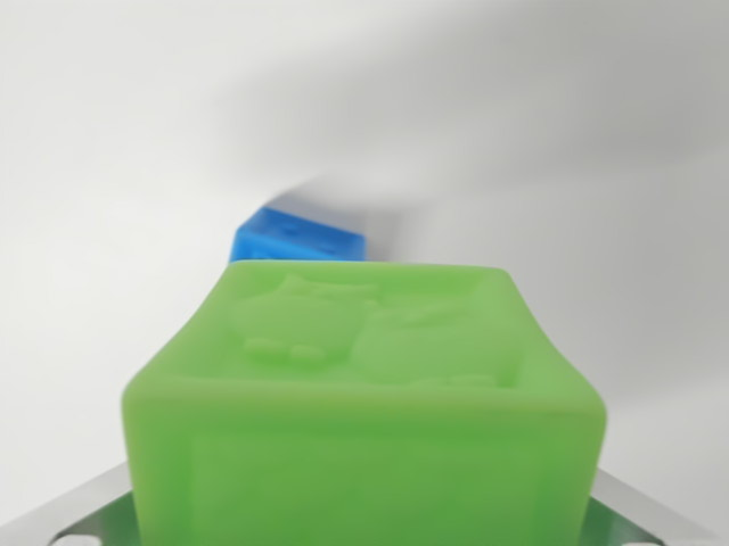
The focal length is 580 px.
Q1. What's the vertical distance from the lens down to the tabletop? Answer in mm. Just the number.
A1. 277

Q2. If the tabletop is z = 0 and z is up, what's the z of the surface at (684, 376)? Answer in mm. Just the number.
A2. 0

